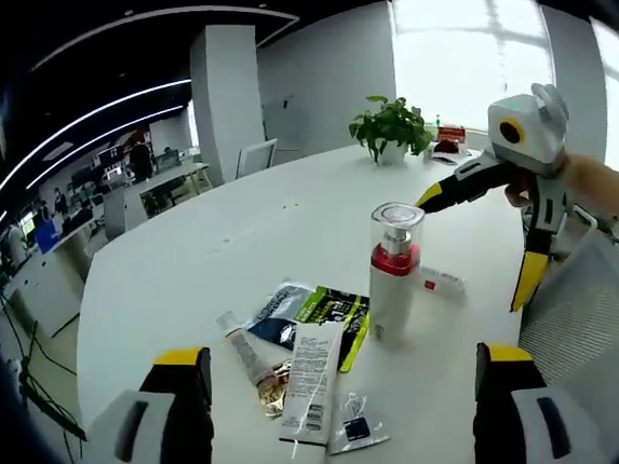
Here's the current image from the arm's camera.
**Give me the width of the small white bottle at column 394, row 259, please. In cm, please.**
Around 3.9 centimeters.

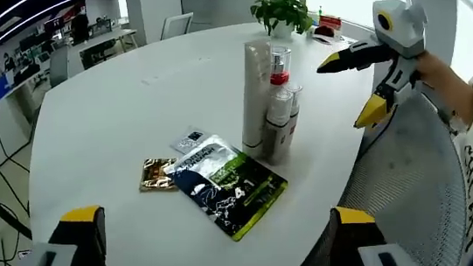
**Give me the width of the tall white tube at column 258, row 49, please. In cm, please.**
Around 3.1 centimeters.

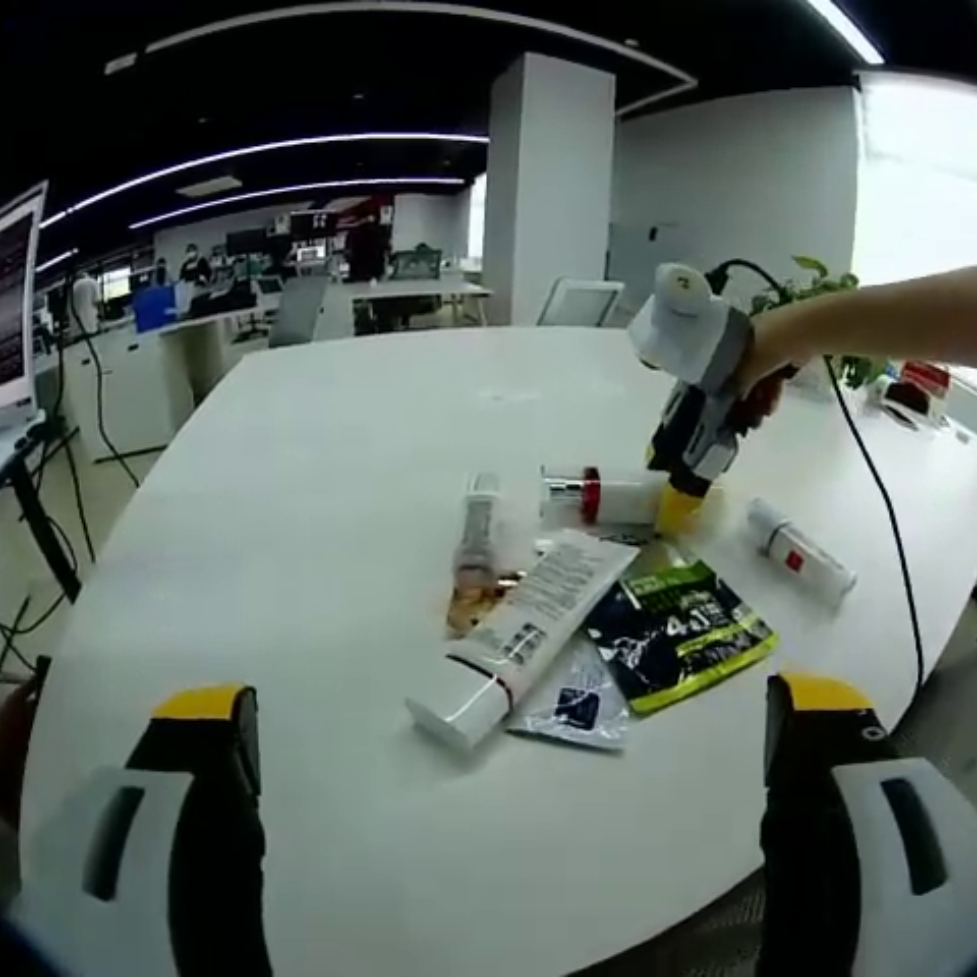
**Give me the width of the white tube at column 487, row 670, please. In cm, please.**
Around 4.1 centimeters.

